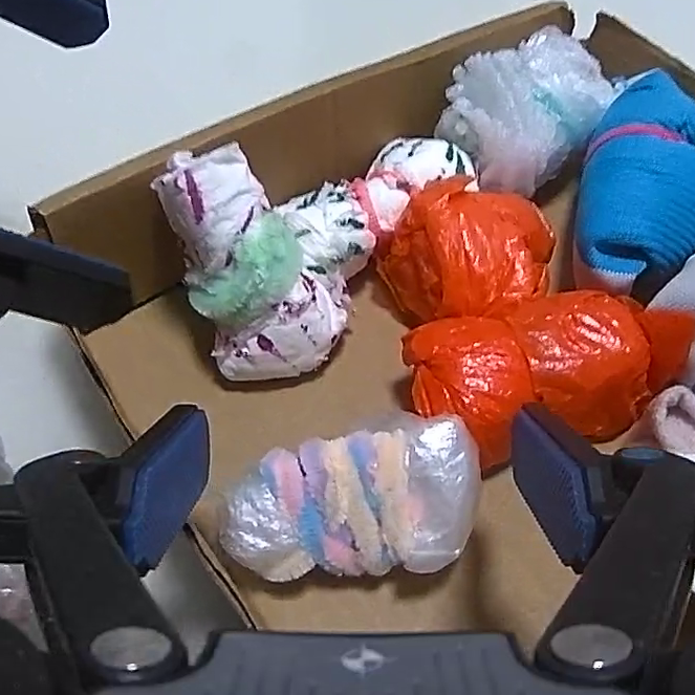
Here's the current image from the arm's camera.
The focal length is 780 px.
- If a divider were set up midway between the green scrunchie located at column 251, row 281 and the bubble-wrap roll located at column 523, row 111, which compartment would the green scrunchie located at column 251, row 281 end up in, from the camera's view: left or right?
= left
- Two claims: the green scrunchie located at column 251, row 281 is to the left of the bubble-wrap roll located at column 523, row 111, or the green scrunchie located at column 251, row 281 is to the right of the bubble-wrap roll located at column 523, row 111, from the camera's view. Which direction appears in the true claim: left or right?
= left
- In pixel coordinates with the origin at the top-left and y increasing downward, which has the smaller y value: the bubble-wrap roll located at column 523, row 111 or the green scrunchie located at column 251, row 281?
= the bubble-wrap roll
